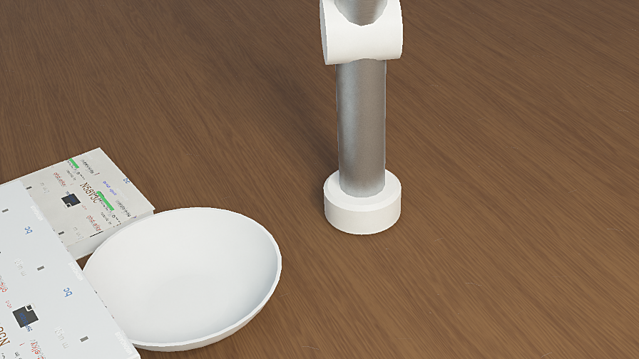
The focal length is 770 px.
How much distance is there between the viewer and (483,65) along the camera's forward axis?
972 mm

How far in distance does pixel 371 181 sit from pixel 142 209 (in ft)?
0.72

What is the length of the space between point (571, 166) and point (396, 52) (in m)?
0.28

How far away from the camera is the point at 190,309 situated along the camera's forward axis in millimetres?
644

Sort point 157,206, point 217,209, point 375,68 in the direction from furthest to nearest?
point 157,206 > point 217,209 > point 375,68

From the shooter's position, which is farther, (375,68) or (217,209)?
(217,209)

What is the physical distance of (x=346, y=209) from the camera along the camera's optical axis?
700 mm

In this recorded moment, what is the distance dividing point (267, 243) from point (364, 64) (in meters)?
0.17

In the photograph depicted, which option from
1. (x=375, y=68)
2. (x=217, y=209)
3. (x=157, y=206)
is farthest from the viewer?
(x=157, y=206)

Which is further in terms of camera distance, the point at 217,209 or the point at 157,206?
the point at 157,206

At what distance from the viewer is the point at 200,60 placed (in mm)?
1016

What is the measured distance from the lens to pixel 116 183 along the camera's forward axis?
769mm

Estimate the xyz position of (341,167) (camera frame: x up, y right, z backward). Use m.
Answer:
(0.011, 0.020, -0.701)

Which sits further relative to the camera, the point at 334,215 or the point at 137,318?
the point at 334,215

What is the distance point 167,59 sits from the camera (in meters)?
1.02

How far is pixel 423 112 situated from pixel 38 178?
0.42 m

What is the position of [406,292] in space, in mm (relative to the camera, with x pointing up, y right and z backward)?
(-96, 73, -655)

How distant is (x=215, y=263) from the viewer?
2.247ft

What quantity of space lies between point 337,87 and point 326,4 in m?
0.08

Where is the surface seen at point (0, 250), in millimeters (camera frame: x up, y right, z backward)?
(-34, -153, -371)

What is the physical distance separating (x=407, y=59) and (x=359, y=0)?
16.46 inches

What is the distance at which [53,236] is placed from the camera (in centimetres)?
37.7

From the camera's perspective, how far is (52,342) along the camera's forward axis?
0.32 meters
